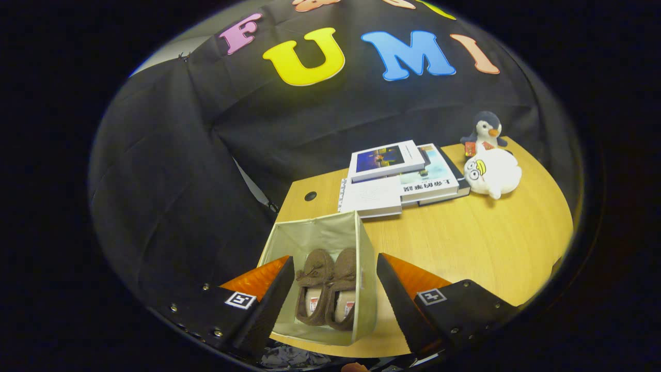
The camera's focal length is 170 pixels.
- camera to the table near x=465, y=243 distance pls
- 30.0 cm
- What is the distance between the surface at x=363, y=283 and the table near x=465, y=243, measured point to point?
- 28.0 cm
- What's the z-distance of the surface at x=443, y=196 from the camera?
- 38.8 cm
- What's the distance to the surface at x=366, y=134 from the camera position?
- 70.7 cm
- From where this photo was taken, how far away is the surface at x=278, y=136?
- 76.2 cm
